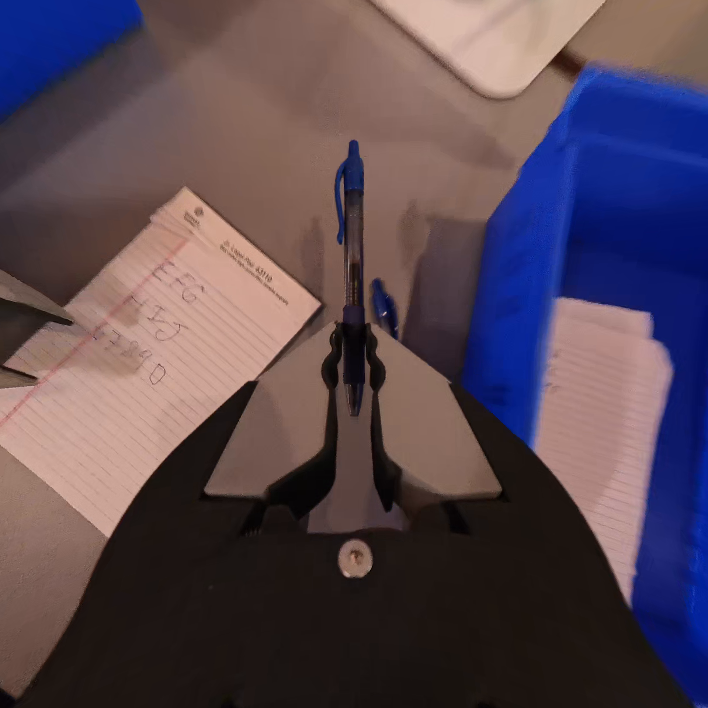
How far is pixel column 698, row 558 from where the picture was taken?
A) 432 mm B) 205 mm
B) 205 mm
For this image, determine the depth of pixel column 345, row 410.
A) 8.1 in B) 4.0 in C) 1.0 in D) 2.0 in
A) 8.1 in
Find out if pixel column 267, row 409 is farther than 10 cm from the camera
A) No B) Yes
A) No
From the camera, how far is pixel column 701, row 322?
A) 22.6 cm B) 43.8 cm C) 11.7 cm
A) 22.6 cm
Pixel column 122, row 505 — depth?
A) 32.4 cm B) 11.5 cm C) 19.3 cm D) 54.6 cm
C) 19.3 cm
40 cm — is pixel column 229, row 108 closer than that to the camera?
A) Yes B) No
A) Yes
